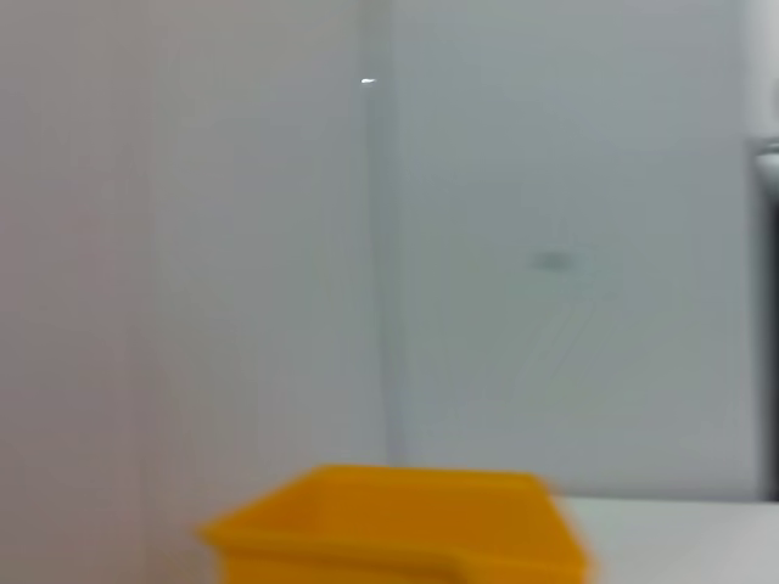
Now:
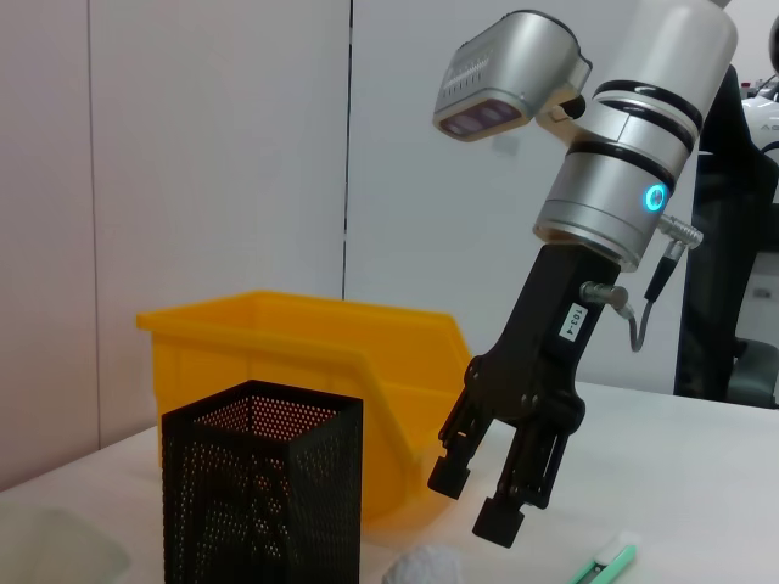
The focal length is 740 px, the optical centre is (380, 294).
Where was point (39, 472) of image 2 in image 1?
out of view
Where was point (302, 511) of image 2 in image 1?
out of view
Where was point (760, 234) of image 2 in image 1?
out of view
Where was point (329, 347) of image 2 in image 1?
[424, 551]
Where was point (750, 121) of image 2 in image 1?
out of view
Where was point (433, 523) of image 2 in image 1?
out of view
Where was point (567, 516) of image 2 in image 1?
out of view
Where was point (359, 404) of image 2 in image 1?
out of view
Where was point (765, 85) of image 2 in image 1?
out of view
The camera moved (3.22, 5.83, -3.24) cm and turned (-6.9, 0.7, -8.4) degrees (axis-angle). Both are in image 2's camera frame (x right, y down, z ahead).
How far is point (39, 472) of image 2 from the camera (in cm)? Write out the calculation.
Match in image 1: out of view, so can't triangulate
Estimated depth ≈ 54.9 cm
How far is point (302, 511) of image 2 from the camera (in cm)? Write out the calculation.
Match in image 1: out of view, so can't triangulate
Estimated depth ≈ 32.9 cm
